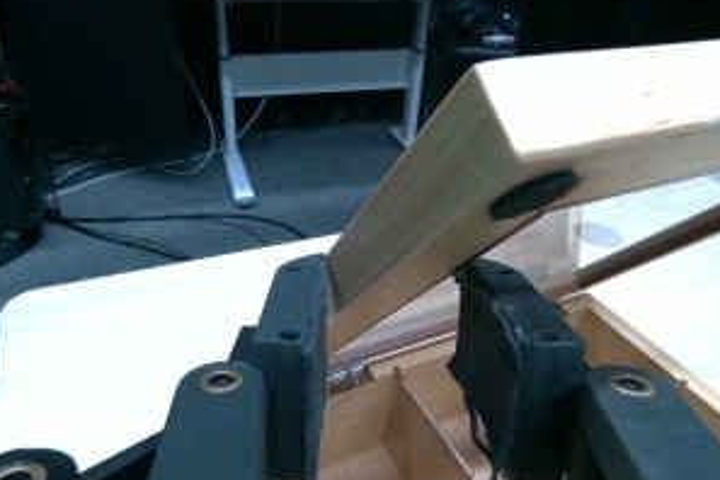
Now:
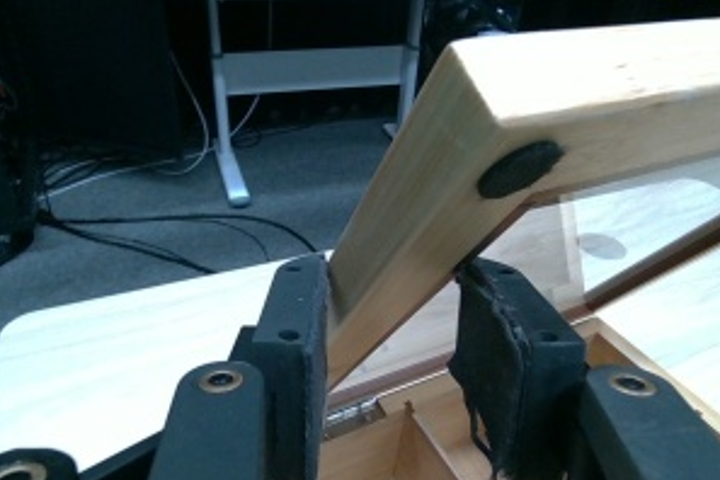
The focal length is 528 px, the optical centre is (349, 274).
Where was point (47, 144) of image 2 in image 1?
[56, 144]
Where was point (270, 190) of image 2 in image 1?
[275, 190]
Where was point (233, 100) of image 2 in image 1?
[240, 102]
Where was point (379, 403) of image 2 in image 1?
[368, 368]
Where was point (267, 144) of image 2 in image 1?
[274, 146]
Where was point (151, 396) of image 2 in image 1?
[151, 372]
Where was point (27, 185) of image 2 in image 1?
[36, 184]
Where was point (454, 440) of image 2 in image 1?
[446, 410]
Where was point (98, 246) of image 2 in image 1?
[104, 243]
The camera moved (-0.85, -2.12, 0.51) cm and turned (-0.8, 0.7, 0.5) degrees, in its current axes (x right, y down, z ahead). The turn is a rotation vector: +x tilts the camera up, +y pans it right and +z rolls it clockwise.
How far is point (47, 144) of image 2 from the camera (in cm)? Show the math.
Match in image 1: (56, 144)
Lens distortion: small
Corrected for the turn = (56, 144) rotated by (0.8, -0.7, -0.5) degrees = (45, 138)
Disparity in y = 138 − 144 = -6 px, too small to triangulate
Estimated depth ≈ 194.3 cm
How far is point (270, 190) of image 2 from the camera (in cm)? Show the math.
Match in image 1: (275, 190)
Lens distortion: small
Corrected for the turn = (275, 190) rotated by (0.8, -0.7, -0.5) degrees = (267, 183)
Disparity in y = 183 − 190 = -7 px, too small to triangulate
Estimated depth ≈ 188.5 cm
